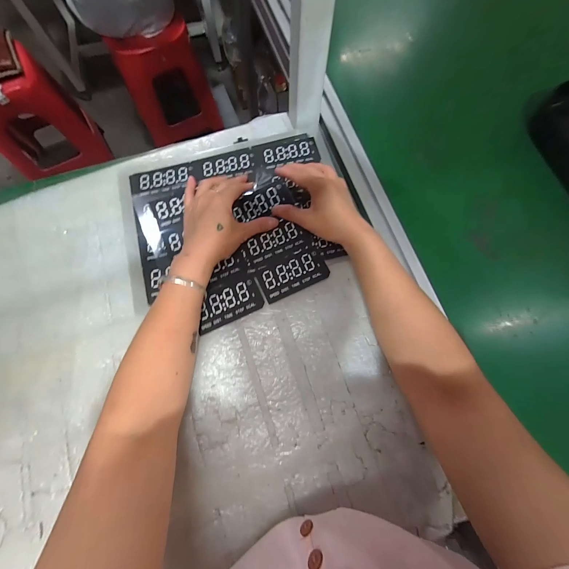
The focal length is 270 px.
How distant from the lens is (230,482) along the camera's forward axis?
11.45 inches

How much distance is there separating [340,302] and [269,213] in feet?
0.512

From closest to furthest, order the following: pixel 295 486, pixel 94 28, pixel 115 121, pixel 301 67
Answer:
pixel 295 486 < pixel 301 67 < pixel 94 28 < pixel 115 121

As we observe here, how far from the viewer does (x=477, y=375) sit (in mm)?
258

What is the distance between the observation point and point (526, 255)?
1.338ft

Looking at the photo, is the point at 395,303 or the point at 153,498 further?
the point at 395,303

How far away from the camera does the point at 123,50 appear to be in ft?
3.214

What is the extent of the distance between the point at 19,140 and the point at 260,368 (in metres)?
1.805

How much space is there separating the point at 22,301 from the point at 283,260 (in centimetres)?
34.9

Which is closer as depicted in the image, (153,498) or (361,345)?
(153,498)

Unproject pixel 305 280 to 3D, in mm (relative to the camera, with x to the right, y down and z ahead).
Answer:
(27, -6, 354)

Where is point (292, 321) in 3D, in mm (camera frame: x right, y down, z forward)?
(10, 47, 343)

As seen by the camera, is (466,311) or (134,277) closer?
(134,277)

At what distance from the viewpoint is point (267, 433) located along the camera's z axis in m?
0.307

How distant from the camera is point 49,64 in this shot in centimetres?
160.0

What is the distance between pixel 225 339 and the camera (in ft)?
1.108

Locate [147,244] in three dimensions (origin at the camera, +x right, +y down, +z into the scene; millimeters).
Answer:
(-190, -55, 370)

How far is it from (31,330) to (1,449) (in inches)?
5.26

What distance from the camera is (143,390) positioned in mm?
257

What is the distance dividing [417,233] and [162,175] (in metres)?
0.571

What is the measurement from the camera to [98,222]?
0.386 meters

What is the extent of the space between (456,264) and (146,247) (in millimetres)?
579

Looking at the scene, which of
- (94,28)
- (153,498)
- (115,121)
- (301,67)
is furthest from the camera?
(115,121)
